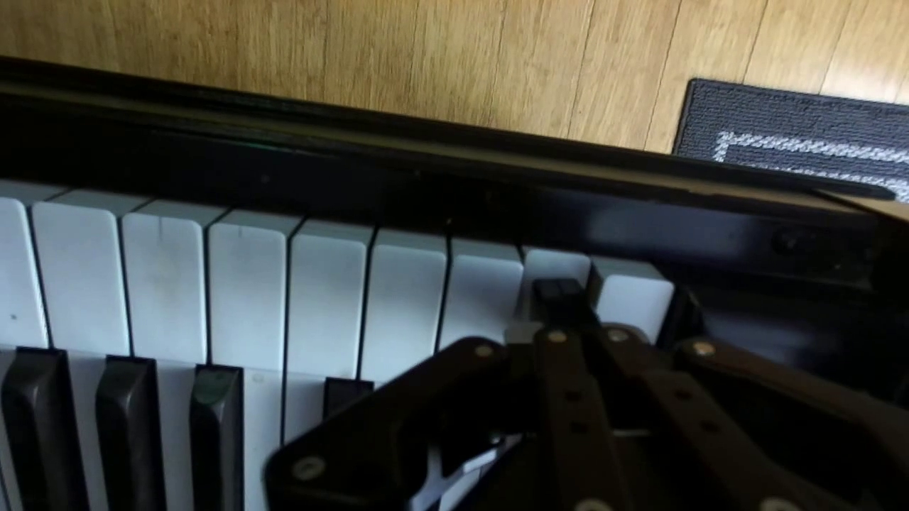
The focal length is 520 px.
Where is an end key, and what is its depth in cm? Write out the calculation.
Pixel: (635, 301)
Endpoints: (591, 280), (668, 309)
Size in the image = √((668 − 591)² + (309 − 280)²) = 82 px
Physical size ≈ 2.6 cm
Distance from the camera = focal length × physical size ÷ size in the image = 520 × 2.6 ÷ 82 = 16.5 cm
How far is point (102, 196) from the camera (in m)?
0.161
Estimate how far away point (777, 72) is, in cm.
88.1
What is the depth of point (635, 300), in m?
0.166
